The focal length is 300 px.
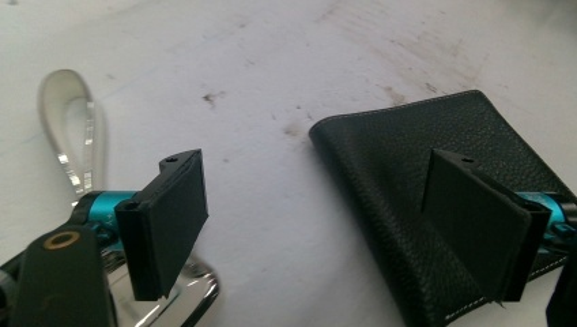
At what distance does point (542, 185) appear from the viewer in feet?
0.49

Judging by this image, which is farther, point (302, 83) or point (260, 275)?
point (302, 83)

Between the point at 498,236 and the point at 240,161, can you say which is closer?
the point at 498,236

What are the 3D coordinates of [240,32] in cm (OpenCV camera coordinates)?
(-3.4, -9.2, 20.6)

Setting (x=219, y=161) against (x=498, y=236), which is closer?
(x=498, y=236)

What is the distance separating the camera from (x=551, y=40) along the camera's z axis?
258 mm

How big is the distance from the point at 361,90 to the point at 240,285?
0.445 feet

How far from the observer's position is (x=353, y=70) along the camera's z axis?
19.8 cm

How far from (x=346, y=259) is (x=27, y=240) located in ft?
0.42

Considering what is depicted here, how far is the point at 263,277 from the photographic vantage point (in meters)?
0.12

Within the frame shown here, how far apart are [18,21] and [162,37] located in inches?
3.40

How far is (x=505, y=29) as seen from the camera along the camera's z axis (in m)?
0.26

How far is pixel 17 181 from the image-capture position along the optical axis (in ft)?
0.42

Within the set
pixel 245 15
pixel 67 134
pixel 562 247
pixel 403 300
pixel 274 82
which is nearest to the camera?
pixel 562 247

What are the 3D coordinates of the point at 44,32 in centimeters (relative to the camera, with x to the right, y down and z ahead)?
(-15.1, -8.1, 18.1)

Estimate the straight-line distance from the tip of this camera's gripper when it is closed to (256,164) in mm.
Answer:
43

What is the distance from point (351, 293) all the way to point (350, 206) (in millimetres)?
37

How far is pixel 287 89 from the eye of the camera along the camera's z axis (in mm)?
180

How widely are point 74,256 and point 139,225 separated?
0.01m

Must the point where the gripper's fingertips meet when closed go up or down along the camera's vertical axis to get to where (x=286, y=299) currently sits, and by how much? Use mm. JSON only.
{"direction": "down", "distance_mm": 45}

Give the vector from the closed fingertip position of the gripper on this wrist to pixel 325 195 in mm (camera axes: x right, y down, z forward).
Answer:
(8, 8, 29)

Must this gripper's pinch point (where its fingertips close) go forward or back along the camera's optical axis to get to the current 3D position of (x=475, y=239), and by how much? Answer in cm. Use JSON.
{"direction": "back", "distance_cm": 3.9}

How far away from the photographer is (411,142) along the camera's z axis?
0.15 m

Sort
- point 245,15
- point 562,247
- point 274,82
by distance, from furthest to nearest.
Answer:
point 245,15 → point 274,82 → point 562,247

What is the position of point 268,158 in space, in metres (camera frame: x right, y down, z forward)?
(-0.010, -0.002, 0.150)

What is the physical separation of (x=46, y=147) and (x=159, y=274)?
0.11 m

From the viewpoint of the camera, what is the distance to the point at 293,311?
113 mm
